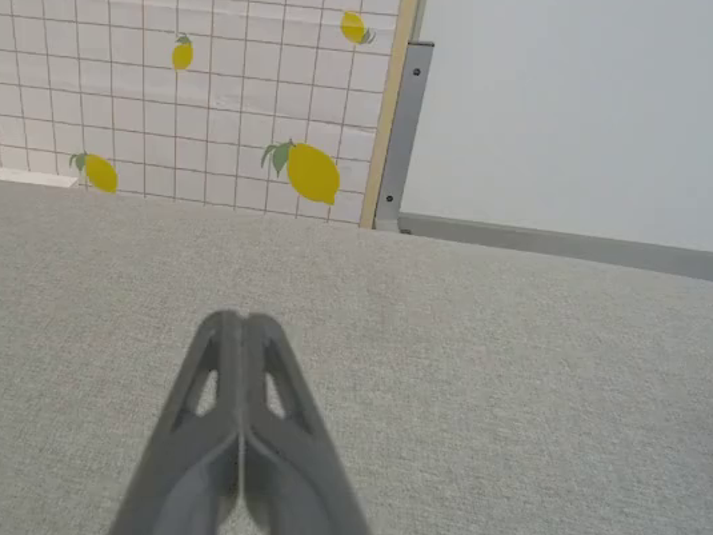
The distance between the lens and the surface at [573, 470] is 30.7 cm.
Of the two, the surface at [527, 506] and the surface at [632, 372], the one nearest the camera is the surface at [527, 506].
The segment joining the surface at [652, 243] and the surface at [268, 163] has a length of 65.5 cm.
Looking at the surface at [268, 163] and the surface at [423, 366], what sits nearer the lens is the surface at [423, 366].
